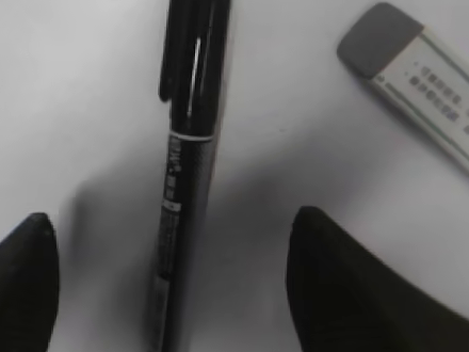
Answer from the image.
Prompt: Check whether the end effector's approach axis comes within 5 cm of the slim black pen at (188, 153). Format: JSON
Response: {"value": true}

